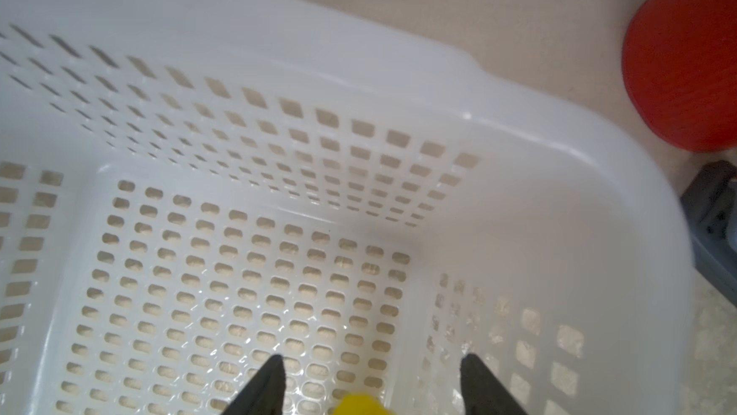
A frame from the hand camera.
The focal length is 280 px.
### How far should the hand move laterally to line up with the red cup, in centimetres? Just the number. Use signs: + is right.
16.3

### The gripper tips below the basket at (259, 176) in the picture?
yes

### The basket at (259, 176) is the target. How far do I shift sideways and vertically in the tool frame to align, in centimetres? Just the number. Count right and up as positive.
(-6.2, 3.8)

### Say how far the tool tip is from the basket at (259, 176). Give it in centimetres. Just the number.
10.7

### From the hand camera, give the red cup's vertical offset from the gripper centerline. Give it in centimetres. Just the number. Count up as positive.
9.4

